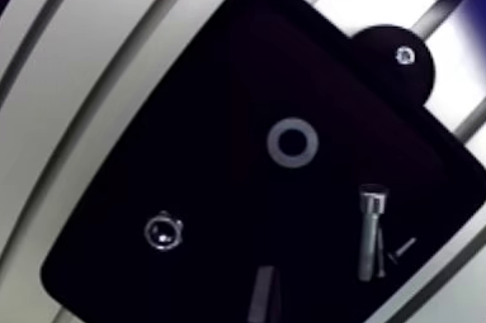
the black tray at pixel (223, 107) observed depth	21.5 cm.
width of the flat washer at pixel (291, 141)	2.4 cm.
